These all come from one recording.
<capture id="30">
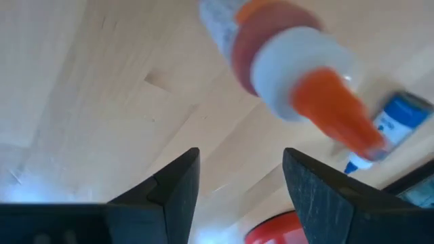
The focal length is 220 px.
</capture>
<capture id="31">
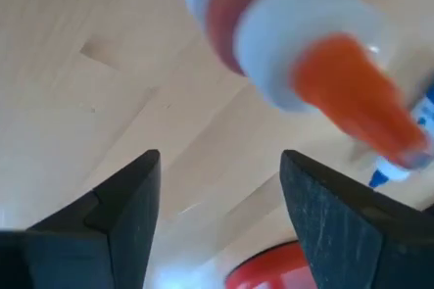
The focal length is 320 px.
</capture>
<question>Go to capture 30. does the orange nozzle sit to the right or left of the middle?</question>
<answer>right</answer>
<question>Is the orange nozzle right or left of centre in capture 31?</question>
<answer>right</answer>
